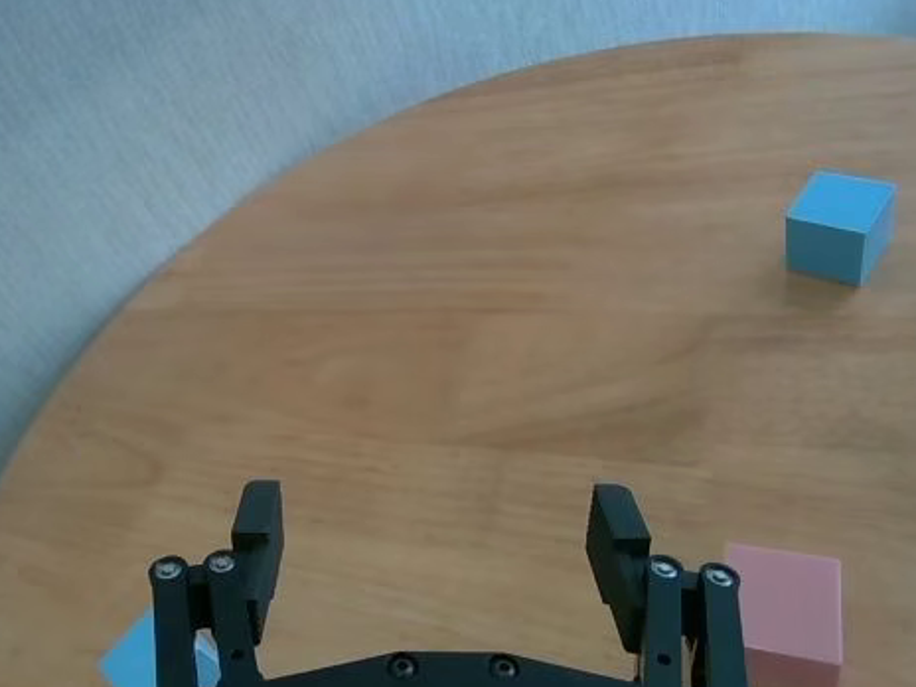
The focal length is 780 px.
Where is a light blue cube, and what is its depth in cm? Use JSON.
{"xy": [841, 214], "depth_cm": 29.9}
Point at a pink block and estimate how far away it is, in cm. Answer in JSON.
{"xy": [788, 589], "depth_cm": 21.3}
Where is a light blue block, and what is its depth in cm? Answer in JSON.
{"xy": [127, 666], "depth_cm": 27.0}
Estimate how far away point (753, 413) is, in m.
0.288
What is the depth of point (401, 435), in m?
0.339
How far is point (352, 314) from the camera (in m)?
0.406
